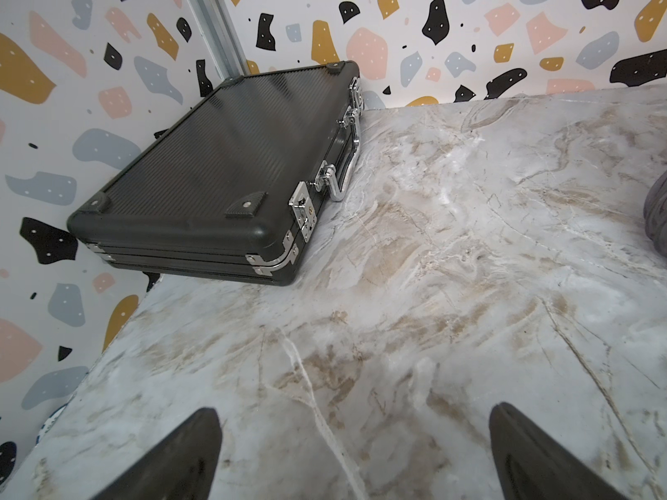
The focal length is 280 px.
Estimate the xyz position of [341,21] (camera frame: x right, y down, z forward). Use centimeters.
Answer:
(1.1, -26.6, 36.0)

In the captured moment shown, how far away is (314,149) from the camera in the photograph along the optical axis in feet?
0.826

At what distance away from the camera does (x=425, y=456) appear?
14.2cm

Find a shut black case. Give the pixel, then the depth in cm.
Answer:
(226, 173), 25.4 cm

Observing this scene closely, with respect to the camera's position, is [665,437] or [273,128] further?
[273,128]

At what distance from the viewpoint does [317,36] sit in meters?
0.377

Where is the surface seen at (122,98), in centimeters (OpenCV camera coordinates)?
(-23.4, -15.8, 33.8)

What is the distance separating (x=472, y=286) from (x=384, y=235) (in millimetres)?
85

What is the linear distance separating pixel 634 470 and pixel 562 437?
0.094ft

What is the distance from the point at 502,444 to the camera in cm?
8.0

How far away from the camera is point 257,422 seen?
0.175 m

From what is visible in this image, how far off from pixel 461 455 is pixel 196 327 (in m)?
0.205

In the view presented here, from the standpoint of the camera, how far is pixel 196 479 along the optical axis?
0.275 ft

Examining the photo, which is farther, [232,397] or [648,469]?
[232,397]

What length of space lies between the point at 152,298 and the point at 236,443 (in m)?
0.158

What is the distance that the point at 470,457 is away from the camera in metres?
0.137

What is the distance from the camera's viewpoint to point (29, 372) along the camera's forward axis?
0.852 ft

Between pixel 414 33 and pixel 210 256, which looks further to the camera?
pixel 414 33
